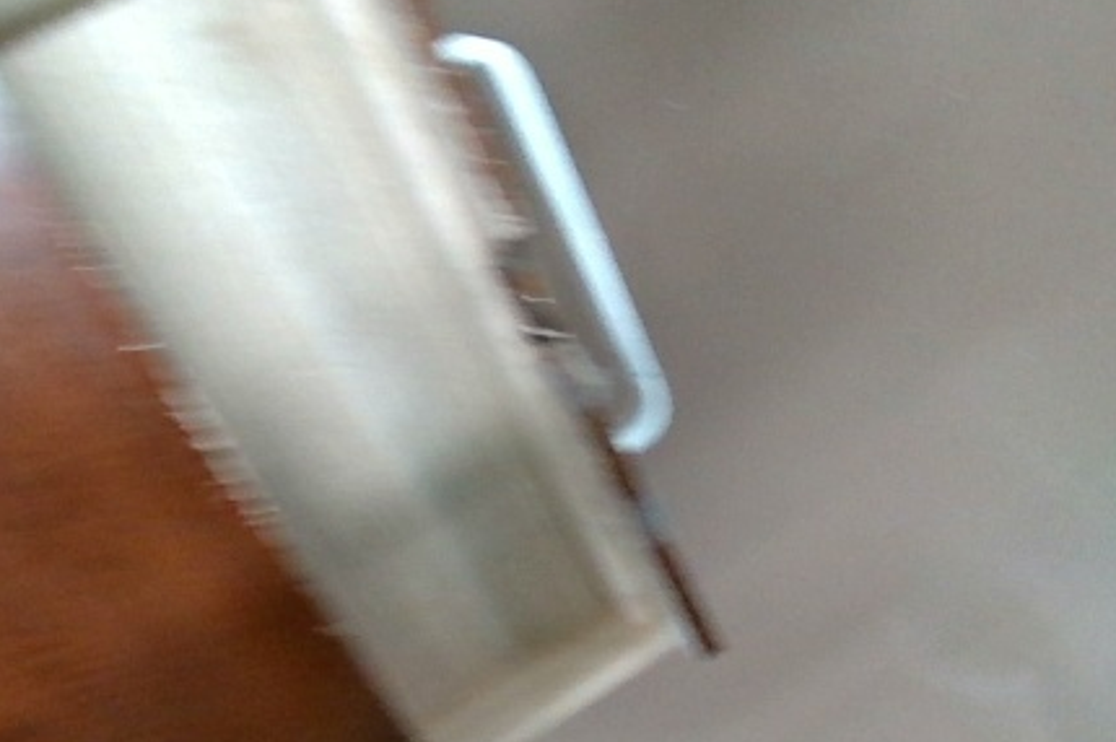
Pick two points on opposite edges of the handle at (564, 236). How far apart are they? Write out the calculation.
Actual span ~ 16.8 cm
Edge pixels: (474, 37), (656, 439)
Apparent span = sqrt((656 - 474)**2 + (439 - 37)**2) = 441 px
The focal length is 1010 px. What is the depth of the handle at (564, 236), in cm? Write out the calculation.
Distance = focal length * actual span / apparent span = 1010 * 16.8 / 441 = 38.5 cm
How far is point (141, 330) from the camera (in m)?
0.287
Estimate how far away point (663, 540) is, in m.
0.375
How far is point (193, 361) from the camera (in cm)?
37.5
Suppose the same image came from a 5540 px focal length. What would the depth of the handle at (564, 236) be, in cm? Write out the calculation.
Distance = focal length * actual span / apparent span = 5540 * 16.8 / 441 = 211.0 cm
